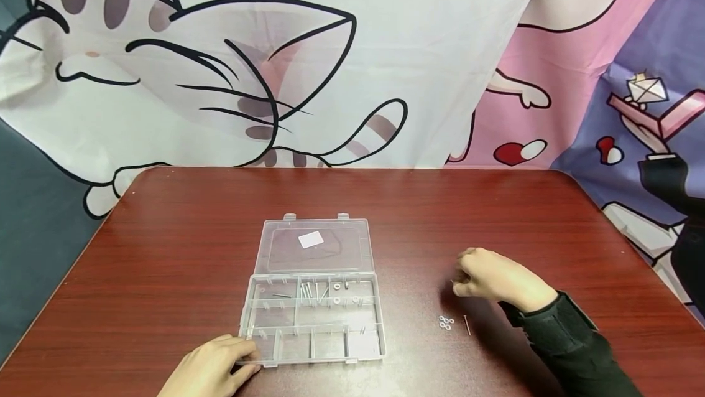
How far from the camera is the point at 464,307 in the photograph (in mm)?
471

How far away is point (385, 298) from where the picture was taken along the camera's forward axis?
0.479 m

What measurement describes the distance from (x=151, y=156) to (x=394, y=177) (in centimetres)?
53.5

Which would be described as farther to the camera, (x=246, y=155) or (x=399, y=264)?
(x=246, y=155)

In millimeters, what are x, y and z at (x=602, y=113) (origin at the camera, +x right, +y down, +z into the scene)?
(484, -182, 579)

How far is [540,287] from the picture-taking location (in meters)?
0.353

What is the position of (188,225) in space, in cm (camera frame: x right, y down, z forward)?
(-30.3, 5.6, 54.4)

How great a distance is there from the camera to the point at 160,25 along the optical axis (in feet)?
1.417

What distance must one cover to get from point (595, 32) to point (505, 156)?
29.2 centimetres

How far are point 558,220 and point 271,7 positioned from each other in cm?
67.1

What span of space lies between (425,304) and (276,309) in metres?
0.232

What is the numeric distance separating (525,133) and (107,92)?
820mm

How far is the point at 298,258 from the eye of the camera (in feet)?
1.675

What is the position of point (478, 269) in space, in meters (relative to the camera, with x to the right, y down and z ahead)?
(0.163, 0.101, 0.388)

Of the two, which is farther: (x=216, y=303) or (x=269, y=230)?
(x=269, y=230)

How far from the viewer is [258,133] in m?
0.602

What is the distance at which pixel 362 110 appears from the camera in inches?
22.43

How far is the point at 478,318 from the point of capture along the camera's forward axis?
45.9 centimetres

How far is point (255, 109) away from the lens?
0.555m

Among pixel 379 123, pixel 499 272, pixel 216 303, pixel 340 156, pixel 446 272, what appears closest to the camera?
pixel 499 272

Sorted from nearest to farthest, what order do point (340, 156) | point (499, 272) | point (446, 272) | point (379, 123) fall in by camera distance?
point (499, 272) → point (446, 272) → point (379, 123) → point (340, 156)

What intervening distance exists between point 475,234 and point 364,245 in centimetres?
21.8

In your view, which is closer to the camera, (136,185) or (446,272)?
(446,272)
